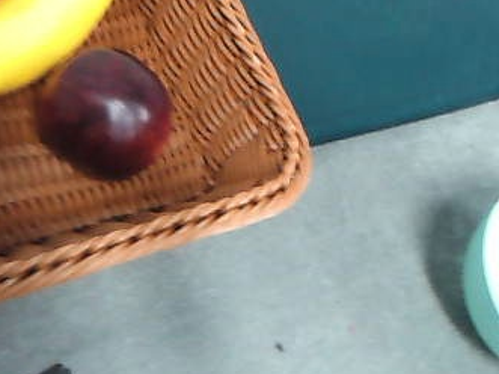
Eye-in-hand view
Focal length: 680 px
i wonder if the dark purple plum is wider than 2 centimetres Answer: Yes.
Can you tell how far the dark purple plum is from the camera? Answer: 30.3 centimetres.
